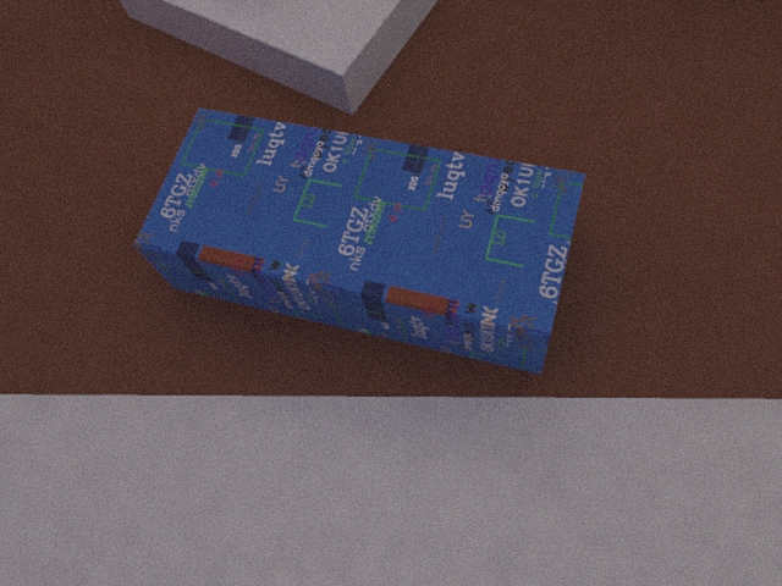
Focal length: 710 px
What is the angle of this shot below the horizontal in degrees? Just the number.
65
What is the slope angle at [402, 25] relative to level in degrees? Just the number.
90
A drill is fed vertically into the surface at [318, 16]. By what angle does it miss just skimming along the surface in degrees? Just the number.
90
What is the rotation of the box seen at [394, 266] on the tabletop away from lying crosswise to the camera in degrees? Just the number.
16
